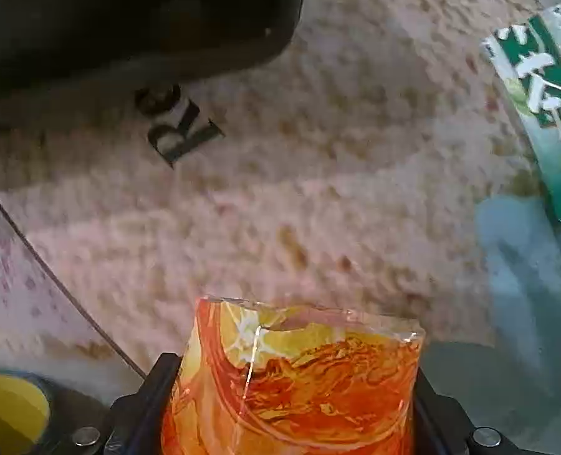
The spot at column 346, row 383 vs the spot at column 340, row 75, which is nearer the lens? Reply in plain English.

The spot at column 346, row 383, it seems.

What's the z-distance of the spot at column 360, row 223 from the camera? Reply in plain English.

Estimated at 11.9 cm.

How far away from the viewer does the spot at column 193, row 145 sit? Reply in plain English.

I'd say 11.6 cm.

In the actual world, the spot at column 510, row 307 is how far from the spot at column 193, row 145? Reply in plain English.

About 12.6 cm.

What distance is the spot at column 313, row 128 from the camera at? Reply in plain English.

Roughly 11.7 cm from the viewpoint.

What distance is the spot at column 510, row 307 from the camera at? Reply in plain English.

12.3 cm.

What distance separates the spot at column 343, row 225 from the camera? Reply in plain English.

The spot at column 343, row 225 sits about 11.9 cm away.

